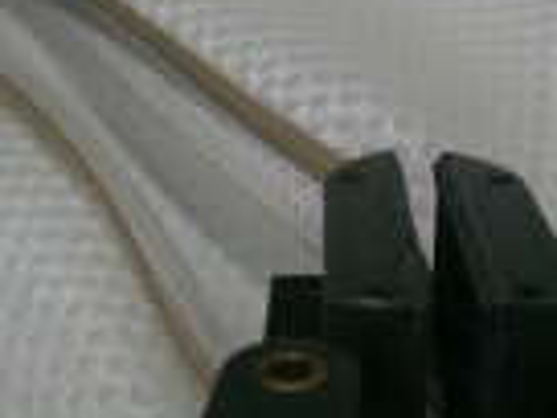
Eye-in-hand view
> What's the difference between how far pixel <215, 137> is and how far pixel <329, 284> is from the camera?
5.7 centimetres
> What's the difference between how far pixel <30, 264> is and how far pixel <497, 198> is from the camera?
4.0 centimetres
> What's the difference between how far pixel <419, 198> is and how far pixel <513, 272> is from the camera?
3.2 centimetres
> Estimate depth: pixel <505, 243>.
8.2 centimetres
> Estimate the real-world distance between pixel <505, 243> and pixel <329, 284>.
1.7 centimetres
